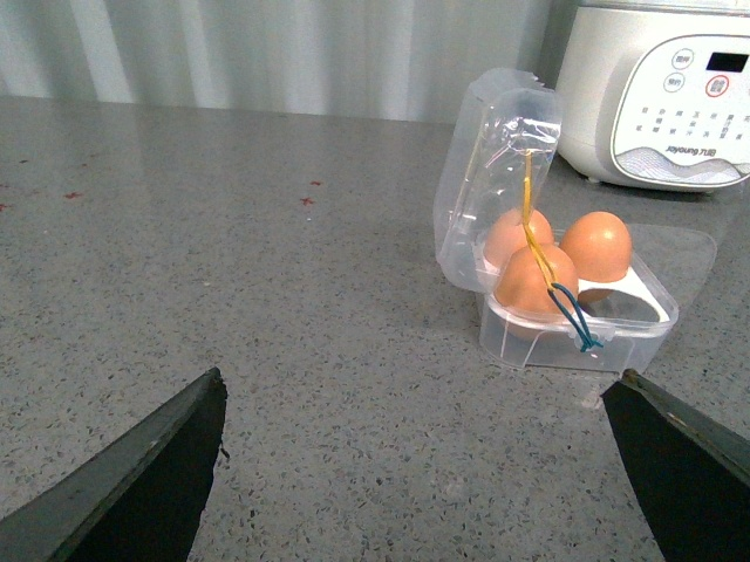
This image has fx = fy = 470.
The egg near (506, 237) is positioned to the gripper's right.
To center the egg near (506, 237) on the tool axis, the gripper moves 7 centimeters right and 4 centimeters down.
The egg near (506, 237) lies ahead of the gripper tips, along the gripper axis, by 17 centimeters.
